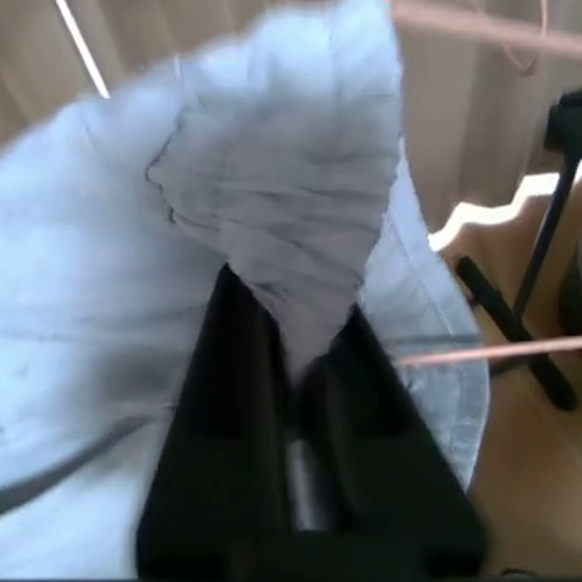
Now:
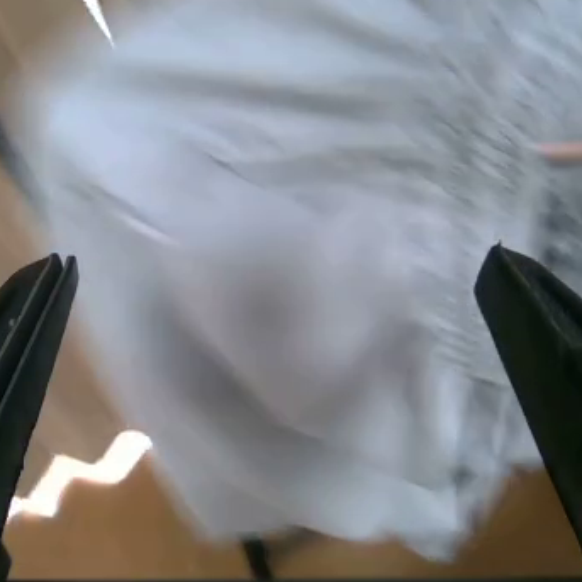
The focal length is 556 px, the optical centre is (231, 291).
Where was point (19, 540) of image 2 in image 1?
out of view
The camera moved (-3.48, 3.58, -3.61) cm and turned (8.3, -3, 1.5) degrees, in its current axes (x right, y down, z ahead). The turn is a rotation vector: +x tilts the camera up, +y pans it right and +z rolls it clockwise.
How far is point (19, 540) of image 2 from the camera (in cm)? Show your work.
Same point in image 1: out of view, so can't triangulate
Estimated depth: about 124.5 cm
